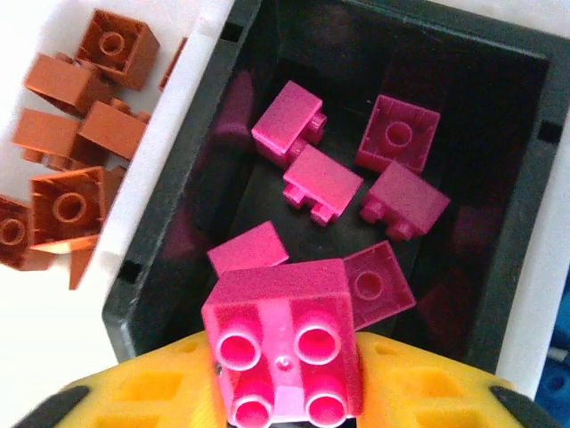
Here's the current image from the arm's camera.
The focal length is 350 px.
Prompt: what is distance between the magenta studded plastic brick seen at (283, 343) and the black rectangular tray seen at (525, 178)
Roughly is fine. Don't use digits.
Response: Nine centimetres.

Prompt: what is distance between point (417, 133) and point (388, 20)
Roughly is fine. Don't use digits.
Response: Six centimetres.

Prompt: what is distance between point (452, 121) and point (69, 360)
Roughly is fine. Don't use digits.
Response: Twenty-three centimetres.

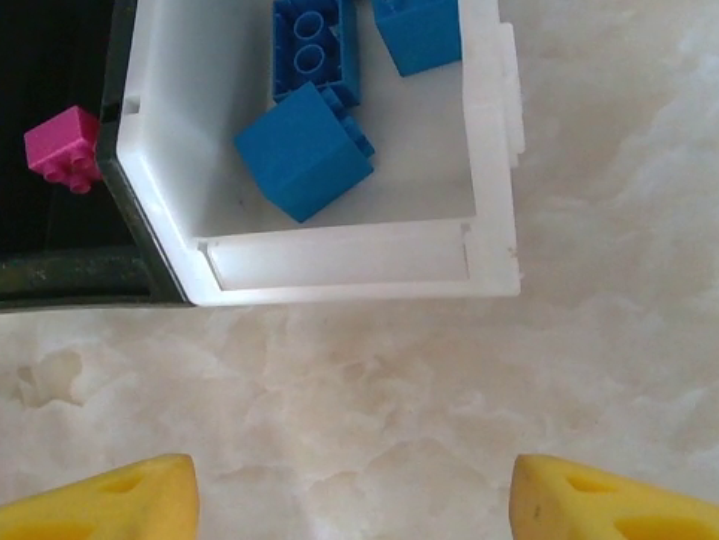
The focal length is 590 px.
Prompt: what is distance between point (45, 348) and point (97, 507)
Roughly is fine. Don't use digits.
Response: Twenty-four centimetres.

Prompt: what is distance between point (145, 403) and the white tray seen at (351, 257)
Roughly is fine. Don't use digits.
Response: Thirteen centimetres.

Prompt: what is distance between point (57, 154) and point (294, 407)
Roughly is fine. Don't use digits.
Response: Sixteen centimetres.

